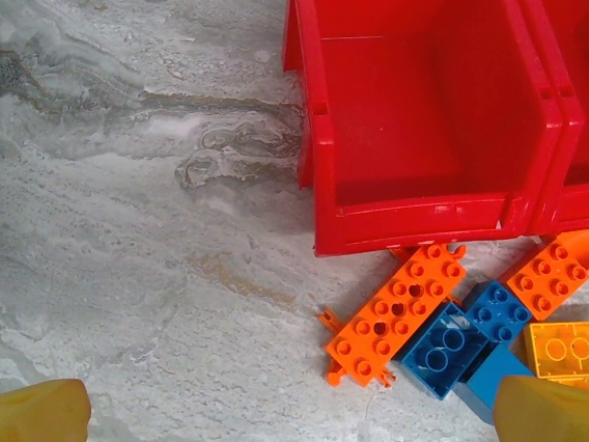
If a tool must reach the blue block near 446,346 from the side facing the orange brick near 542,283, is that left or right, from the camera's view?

right

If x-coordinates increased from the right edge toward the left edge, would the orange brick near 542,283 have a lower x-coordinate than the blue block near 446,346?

yes

